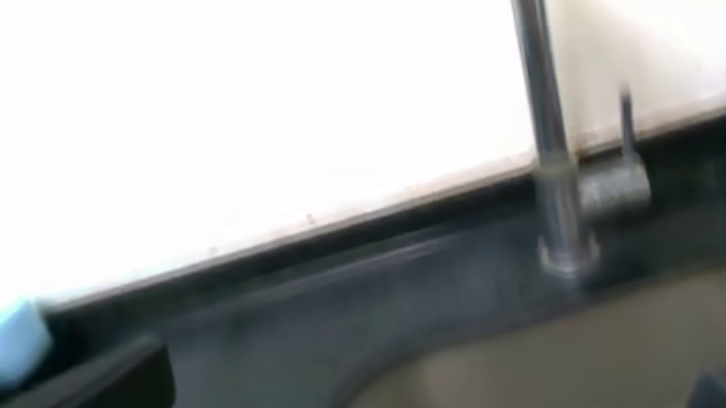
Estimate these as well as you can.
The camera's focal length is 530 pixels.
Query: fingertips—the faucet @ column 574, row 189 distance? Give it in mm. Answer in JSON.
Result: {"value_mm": 349}
